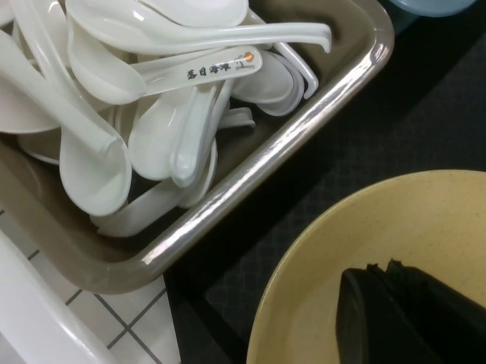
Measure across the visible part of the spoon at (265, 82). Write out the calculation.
Real size ≈ 3.3 cm
Edges: (250, 102), (282, 63)
Size in the image = √((282 − 250)² + (102 − 63)²) = 50 px
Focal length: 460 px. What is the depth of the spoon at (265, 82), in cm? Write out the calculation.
Distance from the camera = focal length × real size / size in the image = 460 × 3.3 / 50 = 30.4 cm
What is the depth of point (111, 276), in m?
0.216
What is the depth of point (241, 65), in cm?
27.7
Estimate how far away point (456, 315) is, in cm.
9.2
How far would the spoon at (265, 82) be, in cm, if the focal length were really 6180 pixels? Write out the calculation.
Distance from the camera = focal length × real size / size in the image = 6180 × 3.3 / 50 = 407.9 cm
